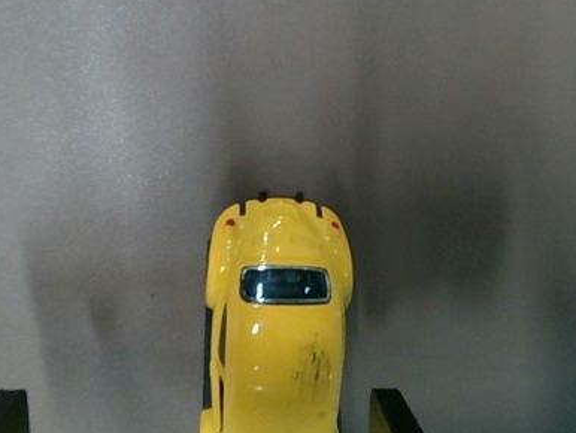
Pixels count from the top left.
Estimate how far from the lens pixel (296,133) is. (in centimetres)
18.9
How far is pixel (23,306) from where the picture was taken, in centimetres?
19.0
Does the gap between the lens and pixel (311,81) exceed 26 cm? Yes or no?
no
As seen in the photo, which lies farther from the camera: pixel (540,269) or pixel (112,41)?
pixel (540,269)
